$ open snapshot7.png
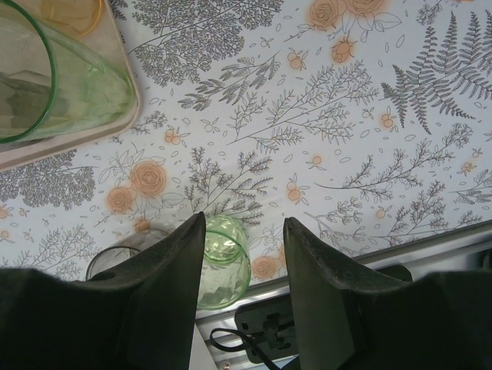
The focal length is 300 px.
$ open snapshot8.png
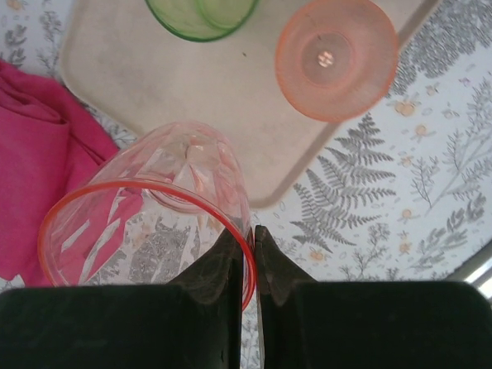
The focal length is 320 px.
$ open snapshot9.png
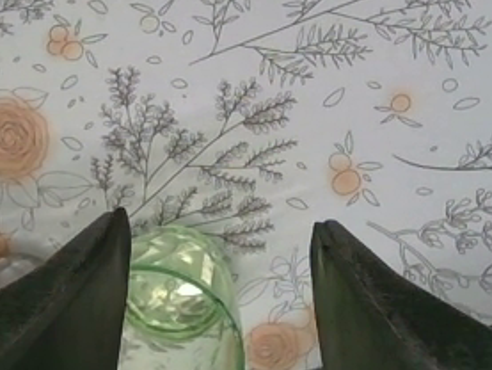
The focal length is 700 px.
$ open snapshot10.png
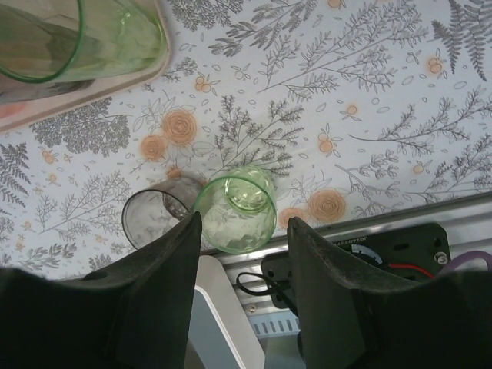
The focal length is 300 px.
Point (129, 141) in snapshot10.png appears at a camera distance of 34.4cm.
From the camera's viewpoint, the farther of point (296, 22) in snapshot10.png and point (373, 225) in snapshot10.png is point (373, 225) in snapshot10.png.
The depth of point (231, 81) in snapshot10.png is 30.5cm.
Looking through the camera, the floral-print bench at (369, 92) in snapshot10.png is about 28.6cm away.
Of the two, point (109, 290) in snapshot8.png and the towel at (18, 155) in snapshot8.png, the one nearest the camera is point (109, 290) in snapshot8.png.
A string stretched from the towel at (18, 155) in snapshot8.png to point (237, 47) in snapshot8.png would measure 24.7cm.
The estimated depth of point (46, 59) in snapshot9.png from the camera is 30.9cm.
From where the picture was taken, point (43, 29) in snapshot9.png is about 30.5cm away.
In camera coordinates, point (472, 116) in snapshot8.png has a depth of 29.8cm.
